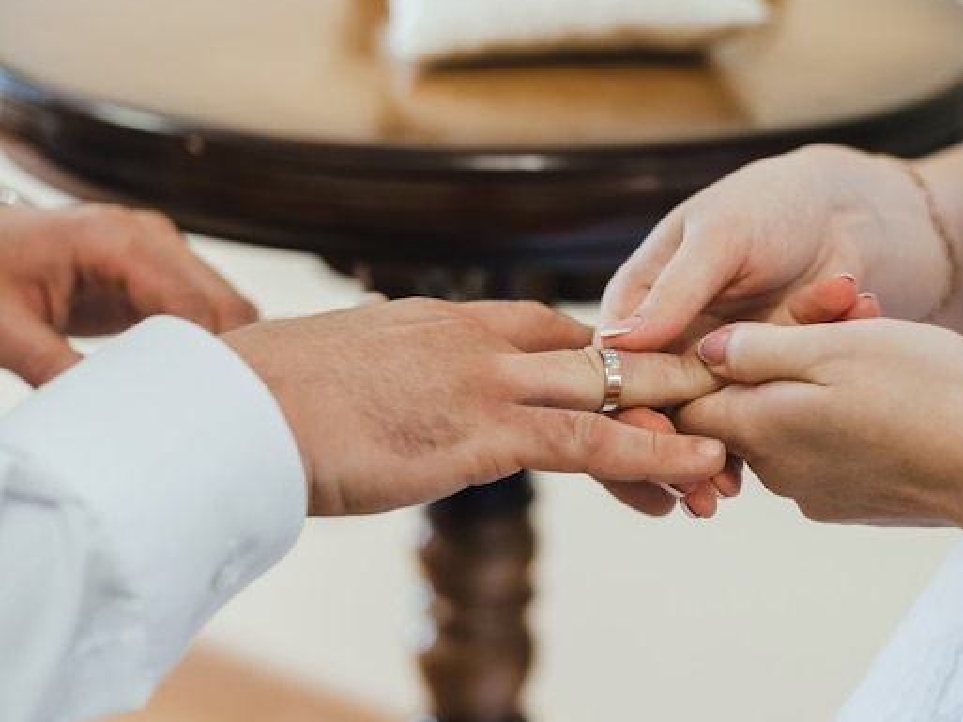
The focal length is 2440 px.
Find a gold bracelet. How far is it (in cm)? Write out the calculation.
Position in the image: (941, 239)
Edge pixels: (909, 162), (950, 304)
Size in pixels = √((950 - 909)² + (304 - 162)²) = 148 px
True size ≈ 5.0 cm
Depth = focal length · true size / size in pixels = 2440 · 5.0 / 148 = 82.4 cm
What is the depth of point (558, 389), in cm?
73.2
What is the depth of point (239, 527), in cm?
64.2
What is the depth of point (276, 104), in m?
0.877
